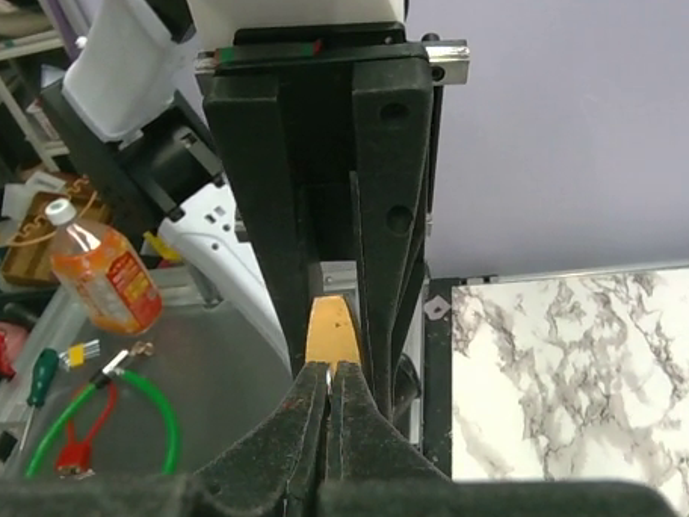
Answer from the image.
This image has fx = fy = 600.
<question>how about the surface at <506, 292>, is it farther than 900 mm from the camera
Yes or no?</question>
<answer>no</answer>
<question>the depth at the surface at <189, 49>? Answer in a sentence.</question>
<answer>The distance from the camera to the surface at <189, 49> is 33.4 cm.</answer>
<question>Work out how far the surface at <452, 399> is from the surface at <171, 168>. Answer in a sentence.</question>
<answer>The actual distance between the surface at <452, 399> and the surface at <171, 168> is close to 37.4 cm.</answer>
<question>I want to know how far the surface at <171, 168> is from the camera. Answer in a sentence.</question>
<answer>The estimated depth of the surface at <171, 168> from the camera is 47.3 cm.</answer>
